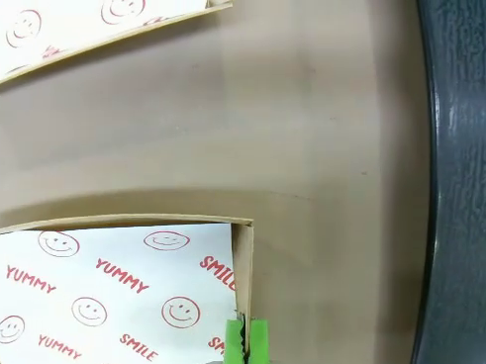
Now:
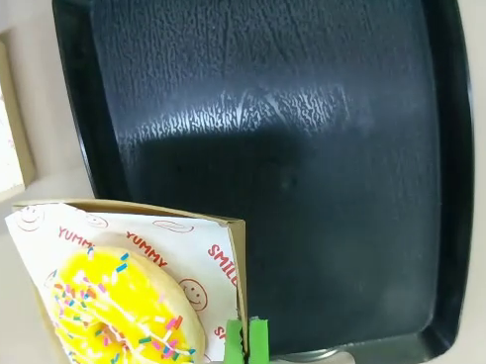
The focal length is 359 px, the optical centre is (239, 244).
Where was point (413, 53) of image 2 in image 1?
out of view
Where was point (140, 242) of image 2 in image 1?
moved
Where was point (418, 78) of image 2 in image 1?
out of view
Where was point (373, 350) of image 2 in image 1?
out of view
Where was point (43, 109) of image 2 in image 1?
out of view
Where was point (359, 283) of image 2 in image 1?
out of view
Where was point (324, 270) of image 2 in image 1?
out of view
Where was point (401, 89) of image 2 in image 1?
out of view
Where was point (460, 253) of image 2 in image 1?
out of view
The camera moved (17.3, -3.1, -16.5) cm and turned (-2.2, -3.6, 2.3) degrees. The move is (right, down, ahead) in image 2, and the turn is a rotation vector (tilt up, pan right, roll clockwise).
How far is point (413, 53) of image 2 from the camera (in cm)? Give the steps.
Match in image 1: out of view, so can't triangulate
Estimated depth ≈ 21.8 cm
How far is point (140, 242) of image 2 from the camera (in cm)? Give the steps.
Match in image 1: it moved, so can't triangulate
Estimated depth ≈ 14.5 cm
